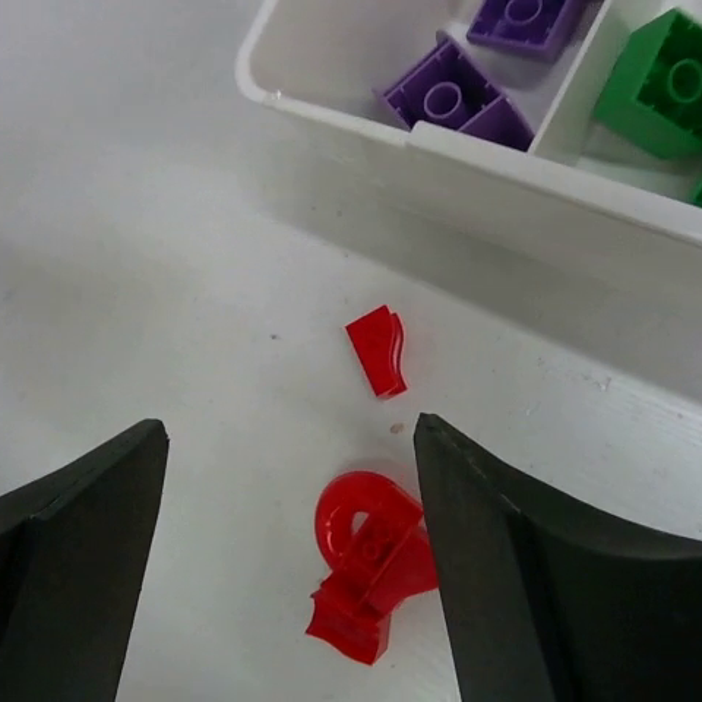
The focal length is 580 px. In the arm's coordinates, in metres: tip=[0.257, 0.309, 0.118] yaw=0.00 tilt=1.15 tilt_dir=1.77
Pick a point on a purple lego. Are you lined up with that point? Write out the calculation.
Purple lego: pixel (527, 28)
Spot straight below the gripper: (395, 450)
Error right in the picture: about 0.068 m
Error up in the picture: about 0.148 m
Picture right, in the arm's axes = (cos(yaw), sin(yaw)) = (cos(0.00), sin(0.00)) = (1.000, 0.000)
Picture up, in the arm's axes = (-sin(yaw), cos(yaw)) = (0.000, 1.000)
Move = error right * picture right + error up * picture up = 0.068 * (1.000, 0.000) + 0.148 * (0.000, 1.000) = (0.068, 0.148) m
Target = tip + move = (0.257, 0.309) + (0.068, 0.148) = (0.325, 0.457) m
Length of the move = sqrt(0.068^2 + 0.148^2) = 0.163 m
Lined up (within 0.02 m)? 0.163 >= 0.02, so no
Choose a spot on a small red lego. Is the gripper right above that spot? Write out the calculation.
Small red lego: pixel (380, 559)
Spot straight below the gripper: (395, 450)
Error right in the picture: about -0.003 m
Error up in the picture: about -0.041 m
Picture right, in the arm's axes = (cos(yaw), sin(yaw)) = (cos(0.00), sin(0.00)) = (1.000, 0.000)
Picture up, in the arm's axes = (-sin(yaw), cos(yaw)) = (0.000, 1.000)
Move = error right * picture right + error up * picture up = -0.003 * (1.000, 0.000) + (-0.041) * (0.000, 1.000) = (-0.003, -0.041) m
Target = tip + move = (0.257, 0.309) + (-0.003, -0.041) = (0.254, 0.268) m
Length of the move = sqrt((-0.003)^2 + (-0.041)^2) = 0.041 m
Lined up (within 0.02 m)? 0.041 >= 0.02, so no
